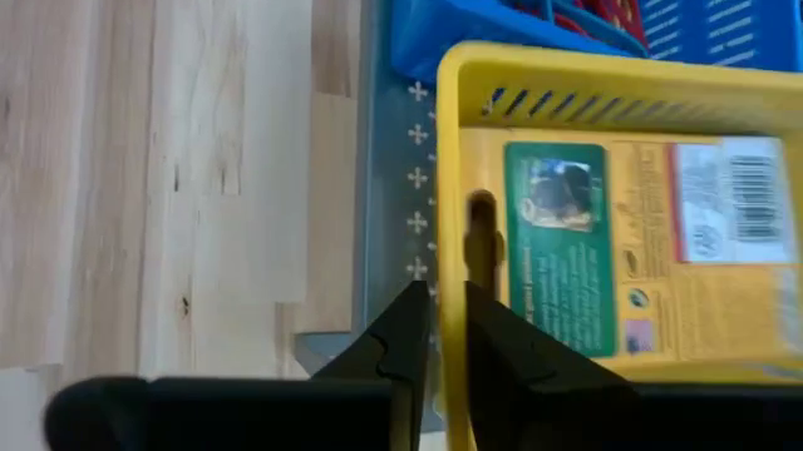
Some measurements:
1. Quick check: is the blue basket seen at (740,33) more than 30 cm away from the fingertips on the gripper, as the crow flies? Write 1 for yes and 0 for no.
0
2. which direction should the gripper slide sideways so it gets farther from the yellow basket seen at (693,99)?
left
